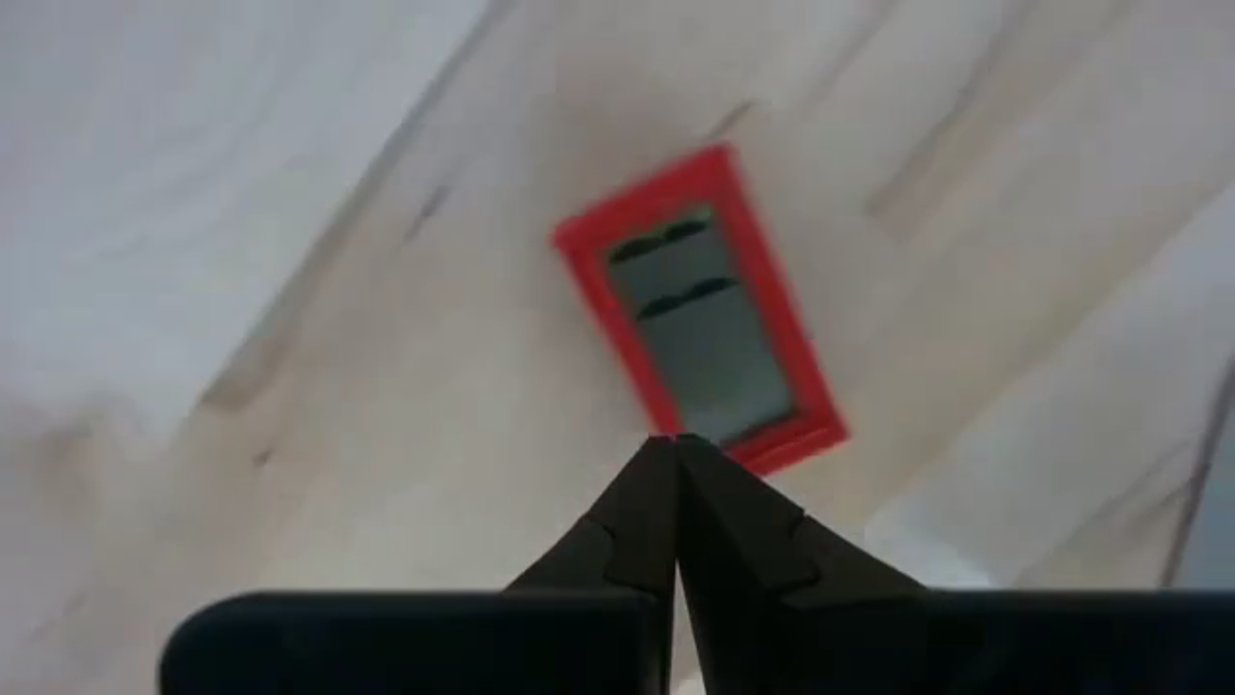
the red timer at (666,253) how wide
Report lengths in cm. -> Approximately 3.6 cm
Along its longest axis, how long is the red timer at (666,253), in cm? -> Approximately 6.8 cm
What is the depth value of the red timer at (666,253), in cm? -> Approximately 12.4 cm
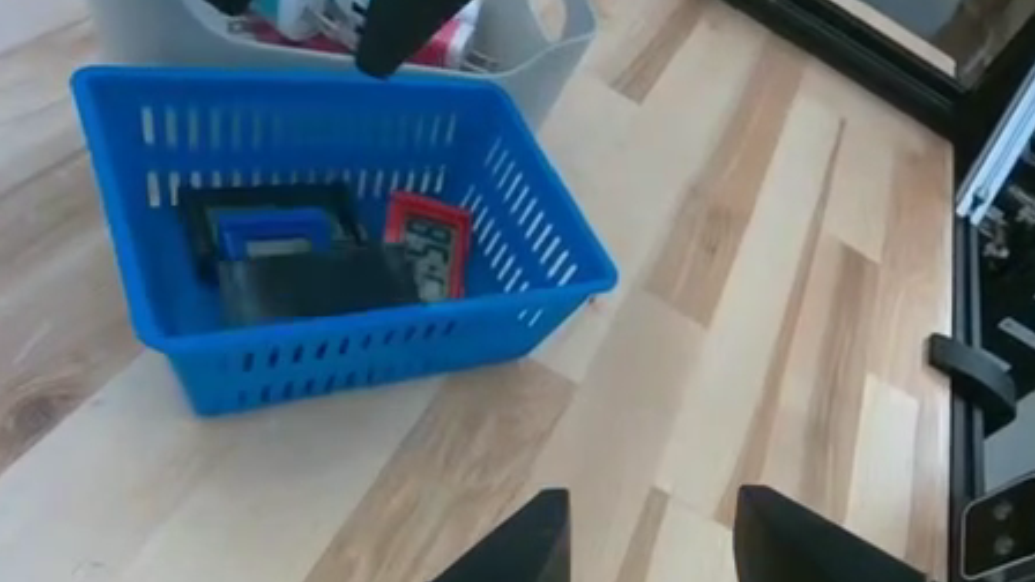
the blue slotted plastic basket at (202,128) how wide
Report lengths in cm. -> Approximately 15.2 cm
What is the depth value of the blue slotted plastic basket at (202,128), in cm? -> Approximately 26.0 cm
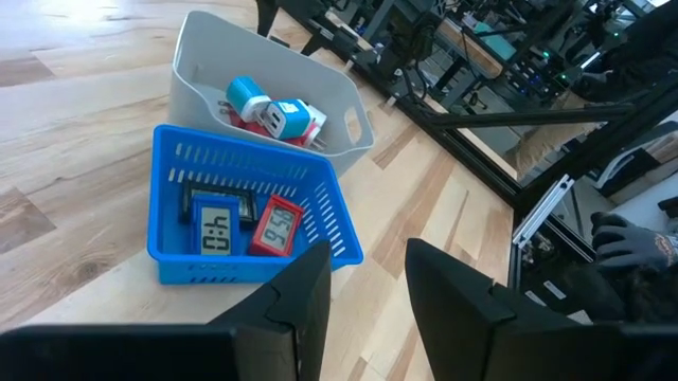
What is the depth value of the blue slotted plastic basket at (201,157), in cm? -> Approximately 27.9 cm
